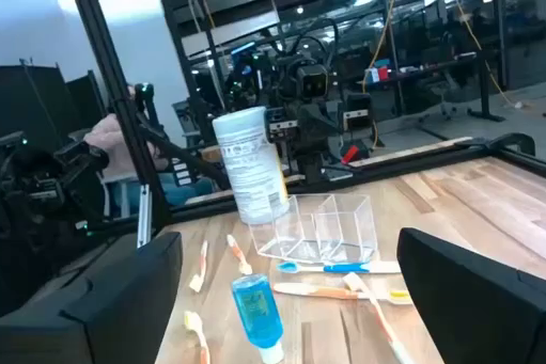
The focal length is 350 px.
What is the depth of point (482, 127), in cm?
375.8
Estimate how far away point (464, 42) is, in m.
4.230
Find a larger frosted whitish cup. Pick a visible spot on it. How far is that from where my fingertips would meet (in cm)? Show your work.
Where the fingertips would meet: at (298, 247), depth ≈ 10.9 cm
Larger frosted whitish cup: at (251, 165), depth ≈ 63.9 cm
Forward = object depth - fingertip depth = 63.9 - 10.9 = 53.0 cm
Right of the fingertips ≈ -3.5 cm
Down from the fingertips ≈ -5.9 cm
Distance = √(forward² + right² + down²) = √(53.0² + (-3.5)² + (-5.9)²) = 53.4 cm
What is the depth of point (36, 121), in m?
2.855
